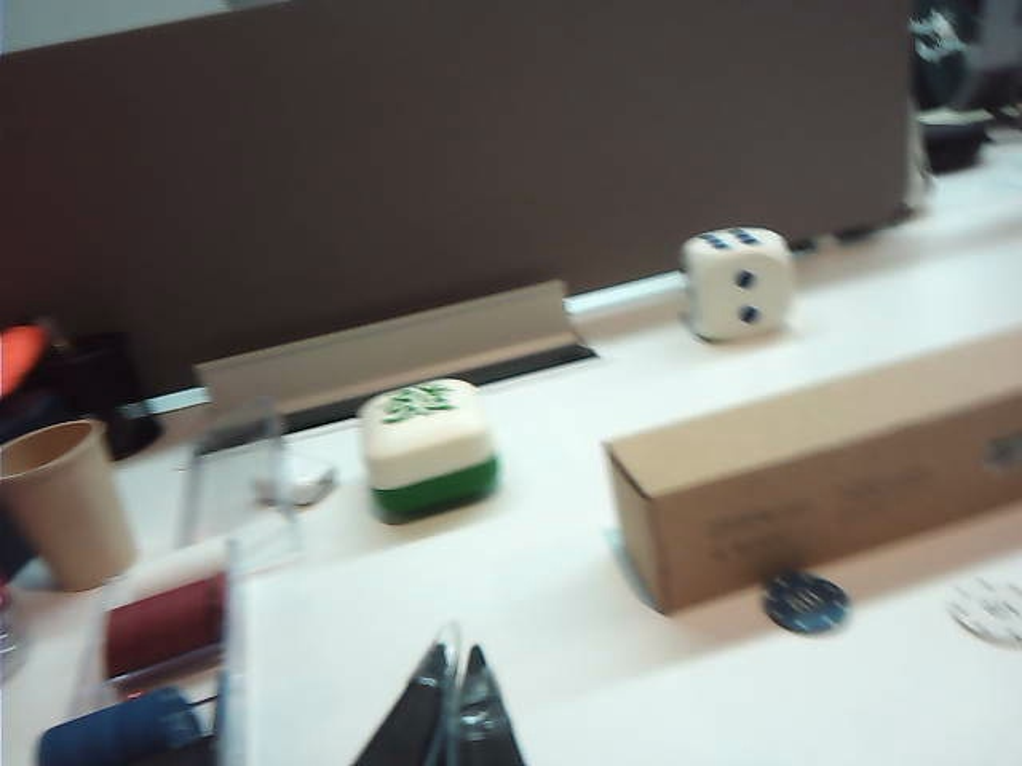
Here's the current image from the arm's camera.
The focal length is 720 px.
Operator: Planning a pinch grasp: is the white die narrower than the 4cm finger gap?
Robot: nope
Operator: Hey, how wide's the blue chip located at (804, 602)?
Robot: 3.8cm
